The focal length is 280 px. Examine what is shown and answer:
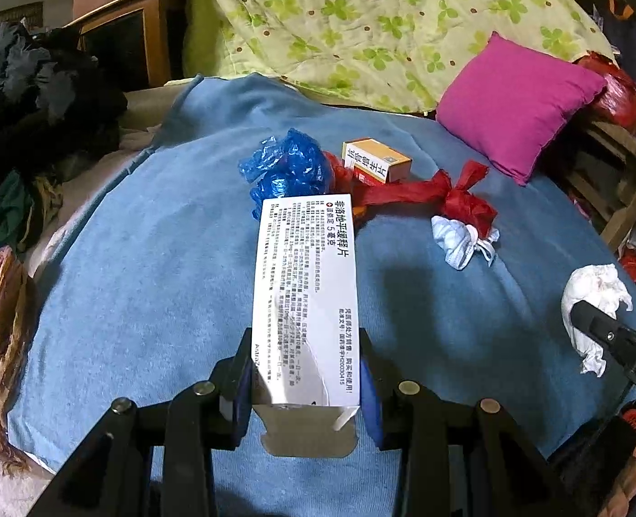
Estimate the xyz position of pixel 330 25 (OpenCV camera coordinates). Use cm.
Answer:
(5.6, -79.4, 70.6)

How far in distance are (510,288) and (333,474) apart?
24.0 cm

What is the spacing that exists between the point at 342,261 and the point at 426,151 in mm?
444

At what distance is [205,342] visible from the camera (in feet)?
0.623

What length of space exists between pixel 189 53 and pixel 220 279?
1002 millimetres

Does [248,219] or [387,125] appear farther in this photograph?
[387,125]

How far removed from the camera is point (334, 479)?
130 millimetres

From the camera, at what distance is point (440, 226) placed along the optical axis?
10.45 inches

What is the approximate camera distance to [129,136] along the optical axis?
482mm

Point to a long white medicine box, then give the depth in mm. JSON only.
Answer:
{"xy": [305, 289], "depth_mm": 112}

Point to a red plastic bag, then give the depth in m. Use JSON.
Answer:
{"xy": [421, 191], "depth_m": 0.274}

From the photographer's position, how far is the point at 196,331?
195 millimetres

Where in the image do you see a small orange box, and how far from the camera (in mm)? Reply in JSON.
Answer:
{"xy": [378, 160], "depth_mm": 312}

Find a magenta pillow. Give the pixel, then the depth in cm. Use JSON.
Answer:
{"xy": [516, 103], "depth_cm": 40.8}

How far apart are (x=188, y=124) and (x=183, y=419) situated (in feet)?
1.945

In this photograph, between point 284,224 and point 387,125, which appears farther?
point 387,125

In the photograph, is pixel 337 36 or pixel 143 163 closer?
pixel 143 163

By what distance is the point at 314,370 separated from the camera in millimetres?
95

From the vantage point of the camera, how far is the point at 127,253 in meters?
0.244

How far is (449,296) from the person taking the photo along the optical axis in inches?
9.13

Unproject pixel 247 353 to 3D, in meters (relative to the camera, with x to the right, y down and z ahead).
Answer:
(-0.026, 0.035, 0.096)

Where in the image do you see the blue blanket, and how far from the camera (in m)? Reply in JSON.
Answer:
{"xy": [144, 271], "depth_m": 0.229}

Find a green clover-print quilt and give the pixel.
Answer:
(371, 21)
